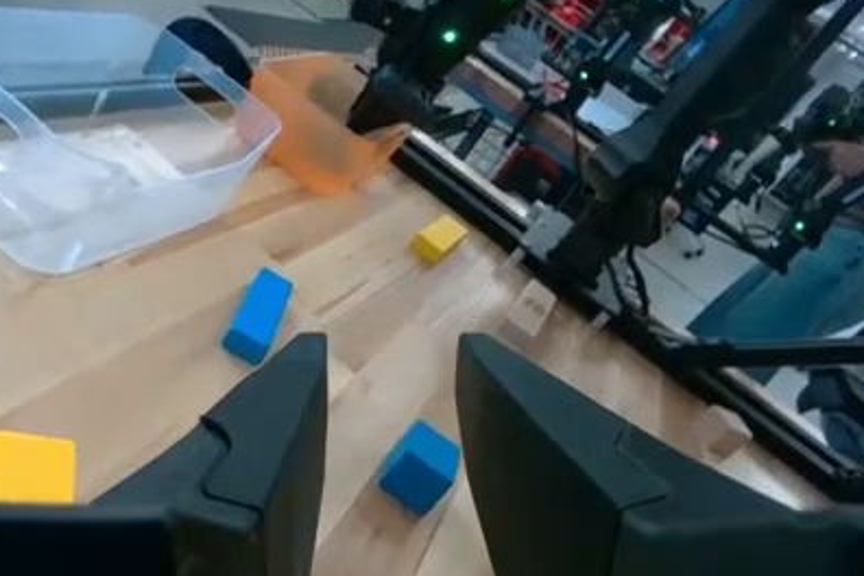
To make the blue cube at <417, 470> bump the plain wood cube at <718, 435> by a sideways shove, should the shove go rightward or leftward, as the camera sees it?
A. rightward
B. leftward
A
Would a camera move just long enough to touch the yellow block at <25, 476> be too short to touch the plain wood cube at <718, 435>?
A. yes
B. no
A
If the plain wood cube at <718, 435> tows the blue cube at <417, 470> behind it, which way is the pair heading in the image, right or left?
A. right
B. left
A
If a second camera were placed far out along the first camera's view direction, facing back at it, which object would it see as more distant, the blue cube at <417, 470> or the plain wood cube at <718, 435>?
A. the blue cube
B. the plain wood cube
A
Comparing closeness to the camera, which of these claims is accurate: the yellow block at <25, 476> is nearer or the blue cube at <417, 470> is nearer?
A. the yellow block is nearer
B. the blue cube is nearer
A
